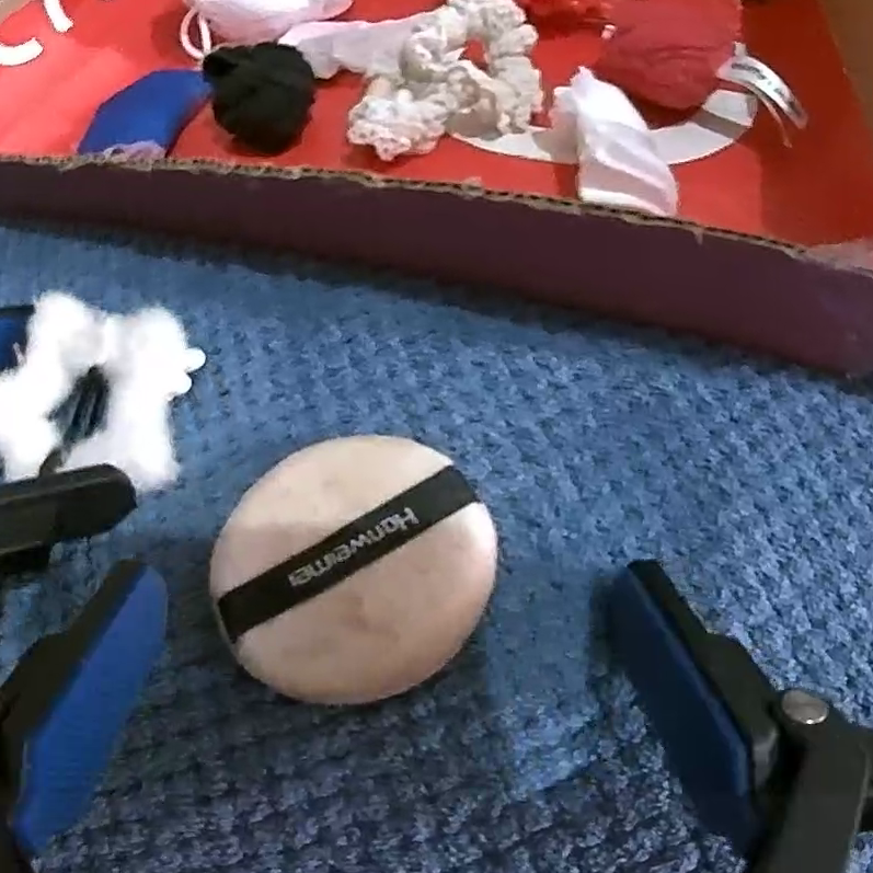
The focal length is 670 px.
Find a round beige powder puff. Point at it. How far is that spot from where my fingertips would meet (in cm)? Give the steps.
Where the fingertips would meet: at (388, 575), depth ≈ 12.9 cm
Round beige powder puff: at (354, 571), depth ≈ 11.7 cm
Ahead = object depth − fingertip depth = 11.7 − 12.9 = -1.2 cm
Right of the fingertips ≈ -0.6 cm
Down from the fingertips ≈ -0.4 cm
Distance = √(ahead² + right² + down²) = √((-1.2)² + (-0.6)² + (-0.4)²) = 1.4 cm
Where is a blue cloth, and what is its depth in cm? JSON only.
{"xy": [335, 853], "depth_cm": 9.4}
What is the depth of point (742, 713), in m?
0.066
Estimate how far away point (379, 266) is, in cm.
17.1
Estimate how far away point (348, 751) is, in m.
0.107
